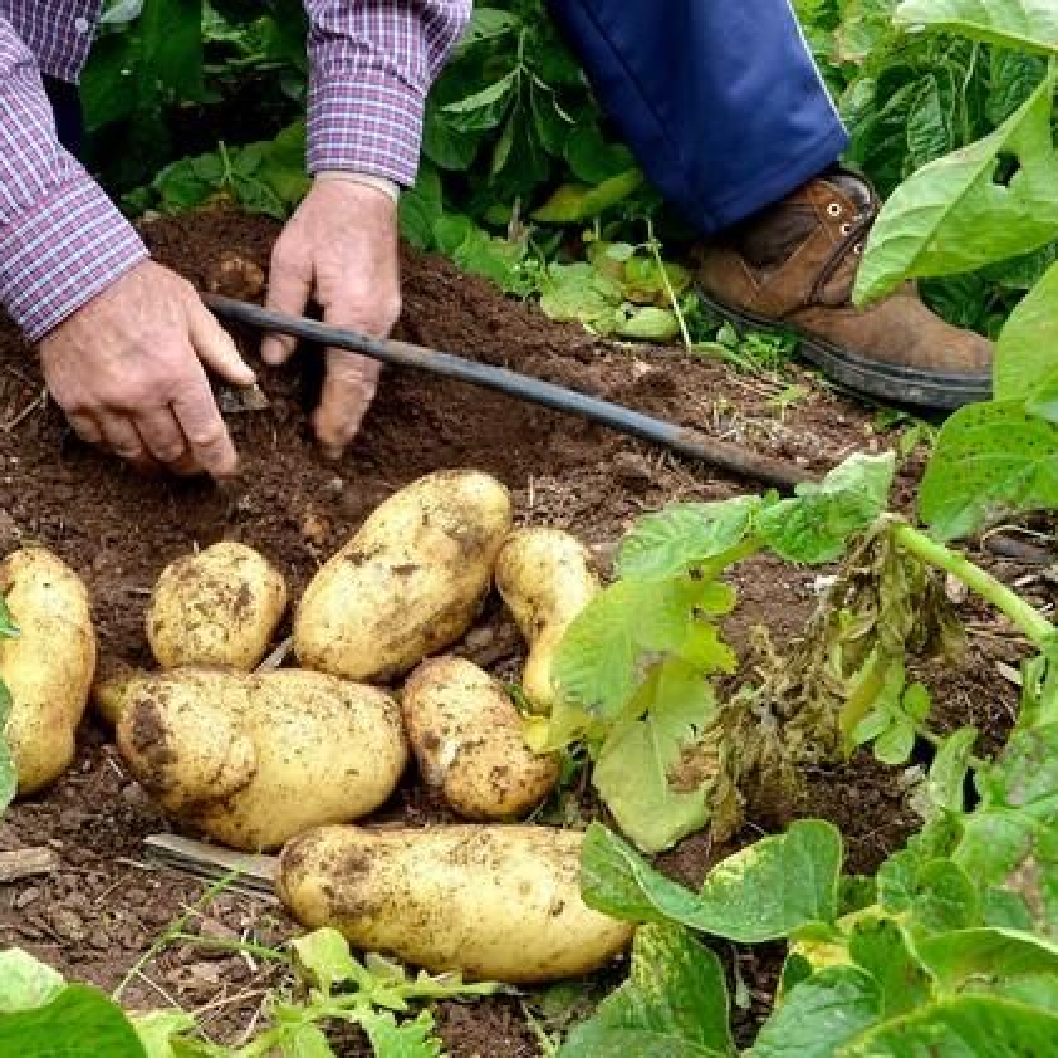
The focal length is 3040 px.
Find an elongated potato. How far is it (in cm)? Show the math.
Pixel: (453, 898)
Opposite edges: (282, 870), (632, 928)
Size in the image = √((632 − 282)² + (928 − 870)²) = 355 px
True size ≈ 18.1 cm
Distance from the camera = focal length × true size ÷ size in the image = 3040 × 18.1 ÷ 355 = 155.0 cm
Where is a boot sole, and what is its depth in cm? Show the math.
Pixel: (870, 368)
Opposite edges: (697, 295), (988, 398)
Size in the image = √((988 − 697)² + (398 − 295)²) = 309 px
True size ≈ 21.3 cm
Distance from the camera = focal length × true size ÷ size in the image = 3040 × 21.3 ÷ 309 = 209.6 cm
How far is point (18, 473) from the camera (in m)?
1.892
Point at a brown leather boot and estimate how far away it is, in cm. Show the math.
Pixel: (820, 310)
Opposite edges: (735, 227), (983, 398)
Size in the image = √((983 − 735)² + (398 − 227)²) = 301 px
True size ≈ 21.7 cm
Distance from the camera = focal length × true size ÷ size in the image = 3040 × 21.7 ÷ 301 = 219.2 cm
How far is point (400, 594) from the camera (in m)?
1.710
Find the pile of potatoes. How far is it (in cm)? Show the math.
Pixel: (358, 727)
Opposite edges: (1, 581), (629, 928)
Size in the image = √((629 − 1)² + (928 − 581)²) = 717 px
True size ≈ 38.5 cm
Distance from the camera = focal length × true size ÷ size in the image = 3040 × 38.5 ÷ 717 = 163.2 cm
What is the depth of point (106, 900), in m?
1.608
